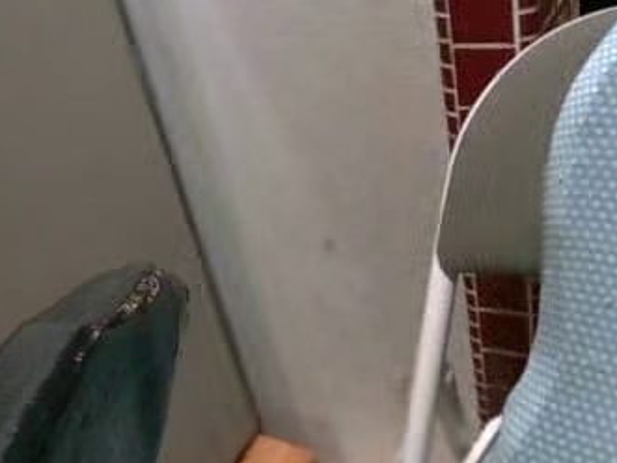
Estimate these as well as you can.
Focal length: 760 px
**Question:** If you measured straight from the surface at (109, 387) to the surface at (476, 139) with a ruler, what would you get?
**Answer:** 49.0 cm.

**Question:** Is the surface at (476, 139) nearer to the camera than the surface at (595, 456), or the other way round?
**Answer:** The surface at (595, 456).

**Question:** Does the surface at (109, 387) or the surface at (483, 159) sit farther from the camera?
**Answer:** The surface at (483, 159).

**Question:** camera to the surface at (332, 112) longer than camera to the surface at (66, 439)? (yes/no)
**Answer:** Yes.

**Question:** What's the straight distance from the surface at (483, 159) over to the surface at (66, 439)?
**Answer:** 49.4 cm.

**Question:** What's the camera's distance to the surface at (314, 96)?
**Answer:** 72.1 cm.

